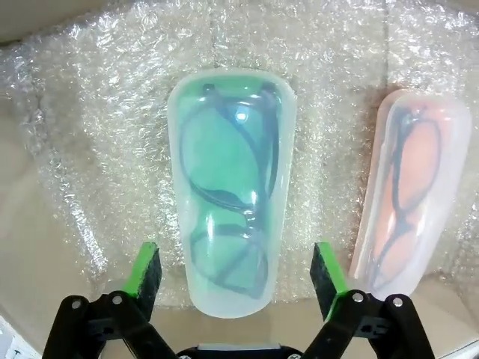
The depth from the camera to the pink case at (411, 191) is 14.4 cm.
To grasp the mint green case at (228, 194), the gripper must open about 6.8 cm.
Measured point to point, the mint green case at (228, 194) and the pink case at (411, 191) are 11.2 cm apart.
